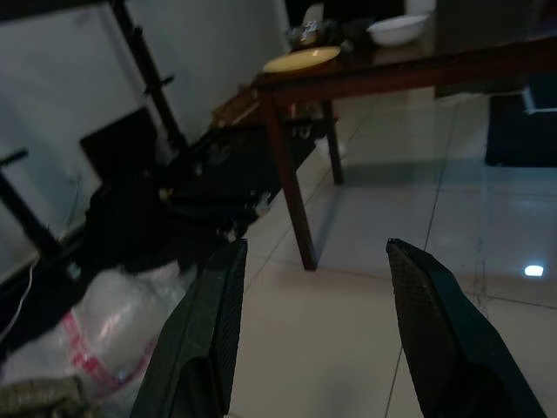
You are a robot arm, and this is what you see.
Query: Taking depth into account, what's the distance between pixel 78,376 and pixel 468,339?
Result: 97 cm
Query: distance pixel 66,331 and pixel 352,36
Result: 108 cm
Query: Does the camera see pixel 496,289 at a greater distance than pixel 317,77? Return a boolean.
Result: True
Query: If you stretched a string from pixel 291,88 straight to pixel 317,77, how long would it be?
Result: 7 cm
Query: What distance is pixel 66,331 from the camera at?
Result: 93 cm
Query: Where along the depth axis is pixel 468,339, counting from the camera?
Result: 7 cm
Query: At what distance from the camera does pixel 291,88 appear?
Result: 84 cm
Query: How much distance separates the camera from pixel 78,376?
Result: 81 cm
